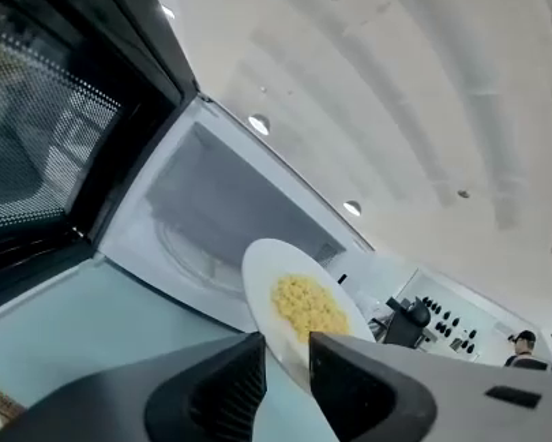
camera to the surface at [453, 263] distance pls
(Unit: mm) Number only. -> 3447
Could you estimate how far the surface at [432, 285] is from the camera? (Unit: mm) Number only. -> 4061
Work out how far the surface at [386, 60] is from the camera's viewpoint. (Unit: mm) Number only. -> 2312
